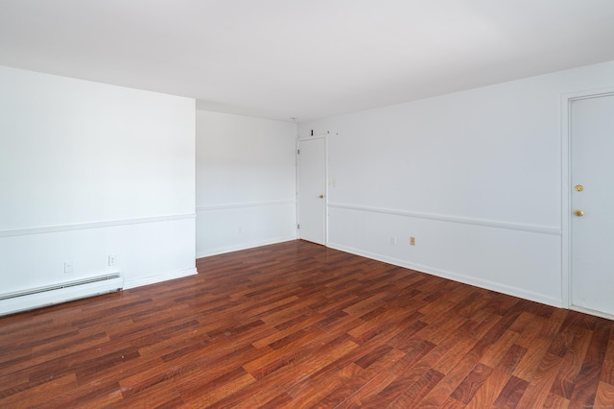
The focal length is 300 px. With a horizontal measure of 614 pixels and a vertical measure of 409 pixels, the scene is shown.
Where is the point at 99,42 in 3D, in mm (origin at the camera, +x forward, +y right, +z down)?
(2387, -1640, -1276)

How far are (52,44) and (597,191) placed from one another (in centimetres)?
504

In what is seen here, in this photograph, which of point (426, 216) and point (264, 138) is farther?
point (264, 138)

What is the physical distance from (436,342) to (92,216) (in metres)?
3.81

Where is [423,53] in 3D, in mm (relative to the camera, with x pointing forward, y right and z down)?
(2594, 1000, -1297)

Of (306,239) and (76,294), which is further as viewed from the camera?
(306,239)

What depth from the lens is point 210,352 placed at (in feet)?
7.78

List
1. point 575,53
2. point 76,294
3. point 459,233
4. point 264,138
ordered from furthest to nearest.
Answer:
point 264,138 > point 459,233 > point 76,294 > point 575,53

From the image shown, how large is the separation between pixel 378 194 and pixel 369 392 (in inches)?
128

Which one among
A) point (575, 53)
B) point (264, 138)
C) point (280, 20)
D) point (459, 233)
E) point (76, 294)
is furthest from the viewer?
point (264, 138)

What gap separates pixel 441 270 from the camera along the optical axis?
13.4 ft

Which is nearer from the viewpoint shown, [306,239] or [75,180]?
[75,180]

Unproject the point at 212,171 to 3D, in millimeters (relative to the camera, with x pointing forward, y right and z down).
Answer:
(5109, -1597, -559)

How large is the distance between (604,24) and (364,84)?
2002mm

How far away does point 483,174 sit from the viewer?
363 cm

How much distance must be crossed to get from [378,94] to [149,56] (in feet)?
8.72

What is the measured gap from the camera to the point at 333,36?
2264 mm

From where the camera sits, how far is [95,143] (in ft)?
11.3

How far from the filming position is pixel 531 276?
3314 millimetres

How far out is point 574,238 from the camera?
3.08 m

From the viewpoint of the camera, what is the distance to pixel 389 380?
6.73ft

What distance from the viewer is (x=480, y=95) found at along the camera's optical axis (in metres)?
3.61

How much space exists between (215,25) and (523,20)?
82.9 inches
